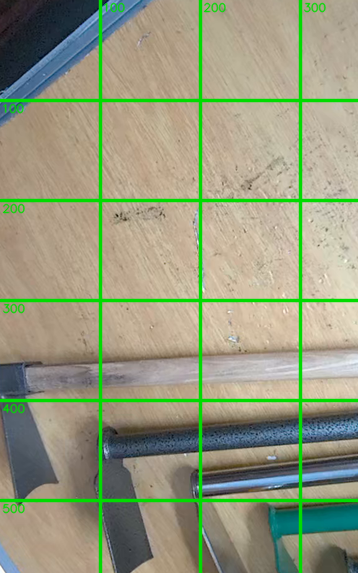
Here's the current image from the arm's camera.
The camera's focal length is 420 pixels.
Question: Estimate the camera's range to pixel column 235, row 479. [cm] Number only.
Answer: 32.8

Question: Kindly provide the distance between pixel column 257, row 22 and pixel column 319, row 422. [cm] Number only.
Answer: 29.6

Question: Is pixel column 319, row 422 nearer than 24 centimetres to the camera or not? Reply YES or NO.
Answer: NO

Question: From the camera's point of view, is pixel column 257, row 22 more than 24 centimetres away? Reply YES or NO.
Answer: YES

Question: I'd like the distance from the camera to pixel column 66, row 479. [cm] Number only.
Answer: 39.5

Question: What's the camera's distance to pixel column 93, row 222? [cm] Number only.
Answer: 38.6

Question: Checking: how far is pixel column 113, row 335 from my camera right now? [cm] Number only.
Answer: 38.2

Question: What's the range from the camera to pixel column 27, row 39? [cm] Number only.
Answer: 42.3

